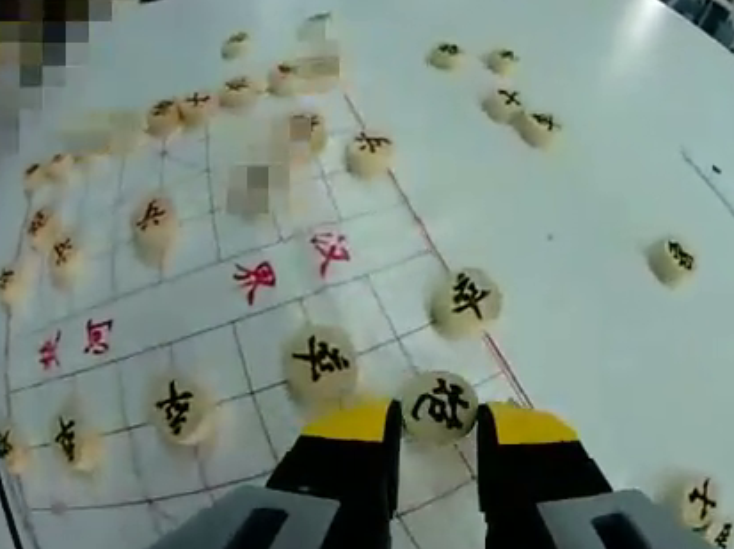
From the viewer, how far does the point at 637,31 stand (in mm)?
329

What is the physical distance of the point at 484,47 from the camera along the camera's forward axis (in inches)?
10.22

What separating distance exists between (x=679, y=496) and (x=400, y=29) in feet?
1.214

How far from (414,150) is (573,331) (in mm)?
123

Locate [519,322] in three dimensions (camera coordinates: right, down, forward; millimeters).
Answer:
(61, 21, 143)

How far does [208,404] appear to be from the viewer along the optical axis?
0.397 feet

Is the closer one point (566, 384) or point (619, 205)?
point (566, 384)

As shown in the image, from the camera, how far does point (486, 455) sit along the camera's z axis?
9.3cm

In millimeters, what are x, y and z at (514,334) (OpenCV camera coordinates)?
(58, 25, 140)

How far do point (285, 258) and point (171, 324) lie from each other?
0.194 ft

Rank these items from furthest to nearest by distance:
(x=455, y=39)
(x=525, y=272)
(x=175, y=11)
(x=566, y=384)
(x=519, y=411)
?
(x=175, y=11) > (x=455, y=39) > (x=525, y=272) > (x=566, y=384) > (x=519, y=411)

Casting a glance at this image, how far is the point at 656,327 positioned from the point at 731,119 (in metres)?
0.331

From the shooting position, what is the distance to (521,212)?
17.1 cm

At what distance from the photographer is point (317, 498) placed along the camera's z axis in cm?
6.5

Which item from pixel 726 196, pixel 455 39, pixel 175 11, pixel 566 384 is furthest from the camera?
pixel 175 11

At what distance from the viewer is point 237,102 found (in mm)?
211

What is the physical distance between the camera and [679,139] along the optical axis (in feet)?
0.679

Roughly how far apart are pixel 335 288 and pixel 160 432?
3.77 inches

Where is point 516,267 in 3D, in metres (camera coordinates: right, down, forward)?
(0.065, -0.002, 0.156)

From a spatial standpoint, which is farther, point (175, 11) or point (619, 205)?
point (175, 11)

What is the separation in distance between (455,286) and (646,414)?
0.329 ft

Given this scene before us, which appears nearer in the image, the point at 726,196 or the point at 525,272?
the point at 525,272

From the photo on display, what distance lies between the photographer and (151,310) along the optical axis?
14.8 centimetres
